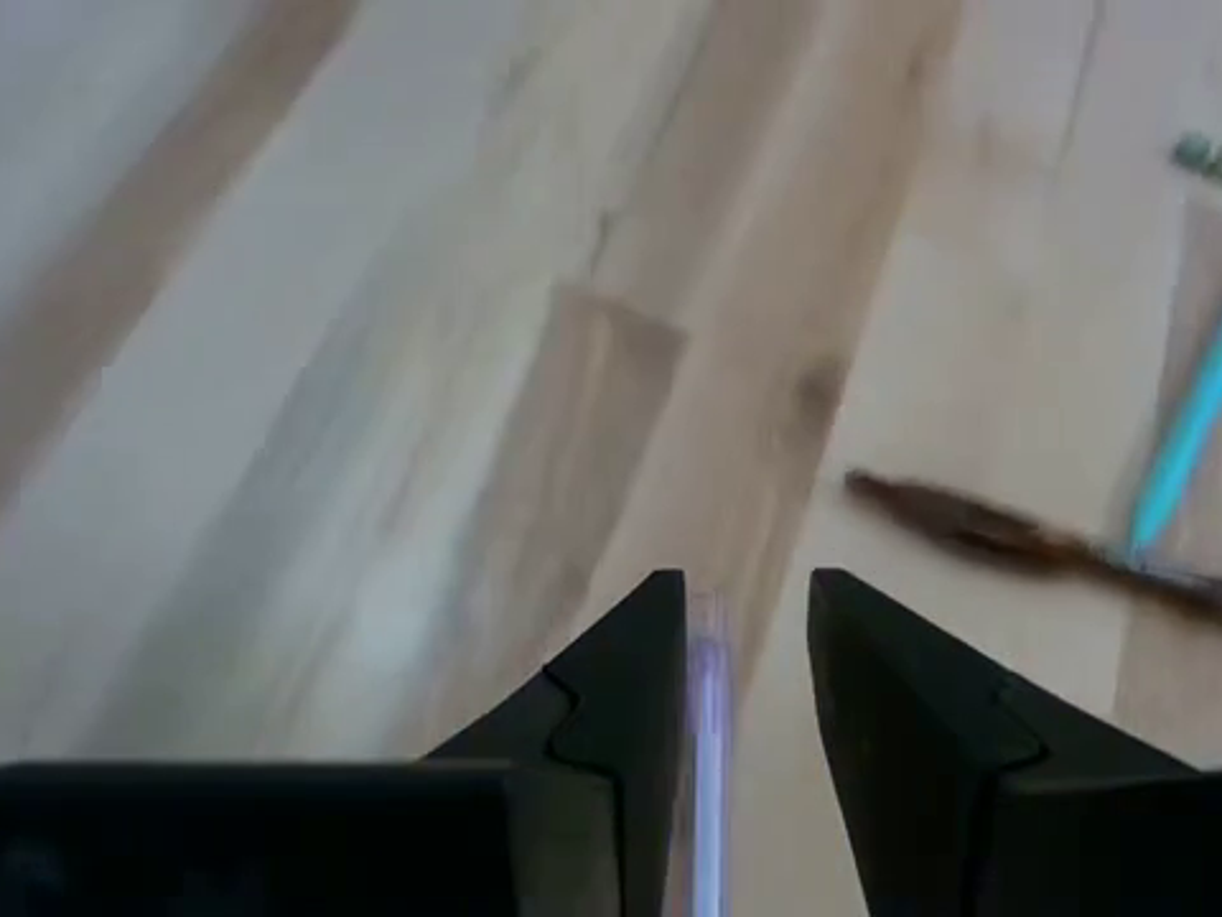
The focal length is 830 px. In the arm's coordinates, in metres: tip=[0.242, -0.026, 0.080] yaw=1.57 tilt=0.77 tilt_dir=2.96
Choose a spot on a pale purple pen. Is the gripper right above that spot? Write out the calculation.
Pale purple pen: at (706, 701)
Where the gripper would land: (658, 699)
Error right in the picture ≈ 0.011 m
Error up in the picture ≈ 0.000 m
Picture right, in the arm's axes = (cos(yaw), sin(yaw)) = (cos(1.57), sin(1.57)) = (0.001, 1.000)
Picture up, in the arm's axes = (-sin(yaw), cos(yaw)) = (-1.000, 0.001)
Move = error right · picture right + error up · picture up = 0.011 · (0.001, 1.000) + 0.000 · (-1.000, 0.001) = (0.000, 0.011) m
New position = tip + move = (0.242, -0.026) + (0.000, 0.011) = (0.242, -0.015) m
Distance to move = √(0.000² + 0.011²) = 0.011 m
Lined up (within 0.02 m)? 0.011 < 0.02, so yes
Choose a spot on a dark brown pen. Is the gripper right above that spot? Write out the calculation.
Dark brown pen: at (1106, 561)
Where the gripper would land: (658, 699)
Error right in the picture ≈ 0.117 m
Error up in the picture ≈ 0.036 m
Picture right, in the arm's axes = (cos(yaw), sin(yaw)) = (cos(1.57), sin(1.57)) = (0.001, 1.000)
Picture up, in the arm's axes = (-sin(yaw), cos(yaw)) = (-1.000, 0.001)
Move = error right · picture right + error up · picture up = 0.117 · (0.001, 1.000) + 0.036 · (-1.000, 0.001) = (-0.036, 0.117) m
New position = tip + move = (0.242, -0.026) + (-0.036, 0.117) = (0.206, 0.091) m
Distance to move = √((-0.036)² + 0.117²) = 0.122 m
Lined up (within 0.02 m)? 0.122 ≥ 0.02, so no
